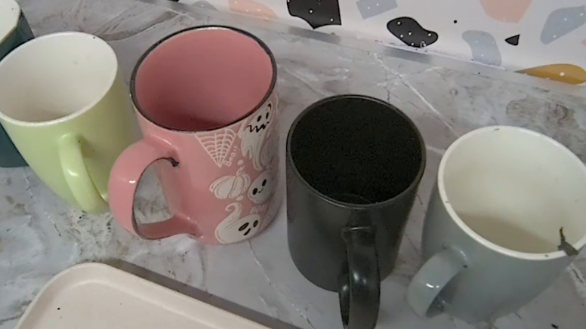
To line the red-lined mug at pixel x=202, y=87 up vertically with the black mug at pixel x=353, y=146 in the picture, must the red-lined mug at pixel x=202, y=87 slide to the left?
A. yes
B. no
B
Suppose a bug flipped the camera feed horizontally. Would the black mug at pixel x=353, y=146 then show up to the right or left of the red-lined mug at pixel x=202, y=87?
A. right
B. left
B
